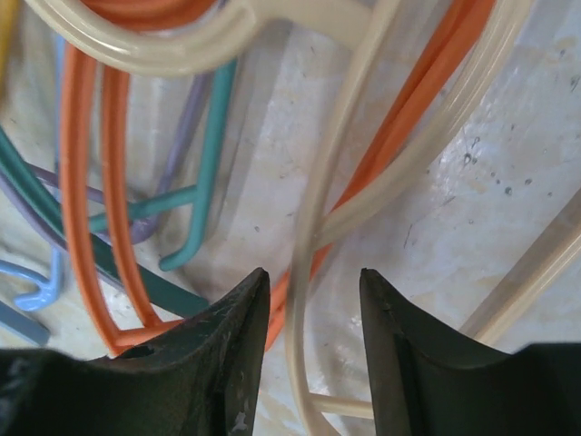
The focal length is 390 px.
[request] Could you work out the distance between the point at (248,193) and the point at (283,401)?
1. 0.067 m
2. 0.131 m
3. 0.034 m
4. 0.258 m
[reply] 2.
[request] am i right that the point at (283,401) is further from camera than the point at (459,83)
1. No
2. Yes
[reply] 2.
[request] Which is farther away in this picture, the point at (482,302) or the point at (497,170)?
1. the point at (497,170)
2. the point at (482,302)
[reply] 2.
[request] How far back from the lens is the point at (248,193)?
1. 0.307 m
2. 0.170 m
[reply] 2.
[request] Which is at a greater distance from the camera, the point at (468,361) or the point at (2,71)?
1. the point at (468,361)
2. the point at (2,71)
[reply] 2.
